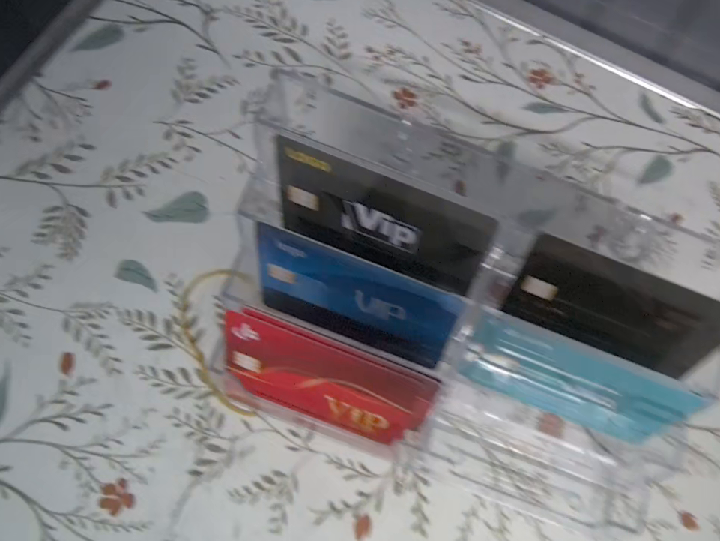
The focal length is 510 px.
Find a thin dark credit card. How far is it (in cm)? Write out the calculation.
Location: (343, 205)
Endpoints: (279, 179), (482, 259)
Apparent span = sqrt((482 - 279)^2 + (259 - 179)^2) = 218 px
Real span ≈ 8.4 cm
Depth = focal length * real span / apparent span = 510 * 8.4 / 218 = 19.7 cm
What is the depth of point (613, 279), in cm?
19.0
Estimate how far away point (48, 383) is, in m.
0.232
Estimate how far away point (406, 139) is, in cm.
30.3
